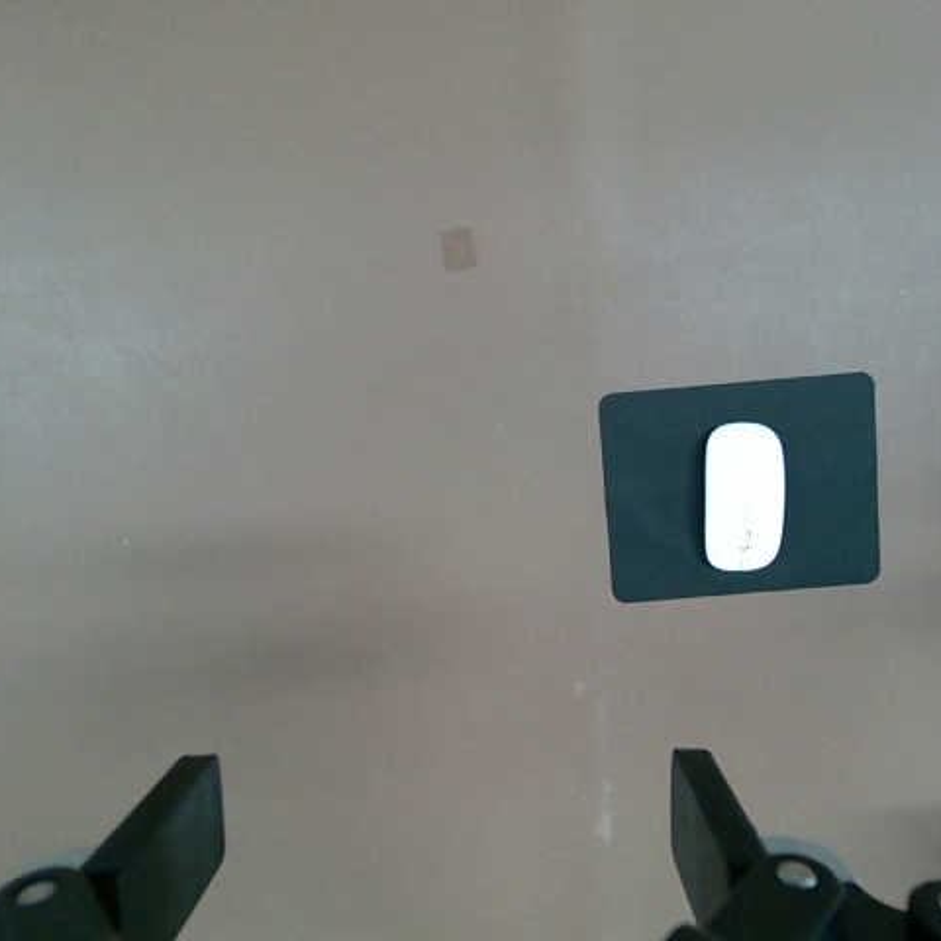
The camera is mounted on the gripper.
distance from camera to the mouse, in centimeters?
It's roughly 56.8 centimetres from the lens.
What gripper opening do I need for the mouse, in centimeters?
Maybe 6.1 centimetres.
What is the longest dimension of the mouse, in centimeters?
Looks like 11.3 centimetres.
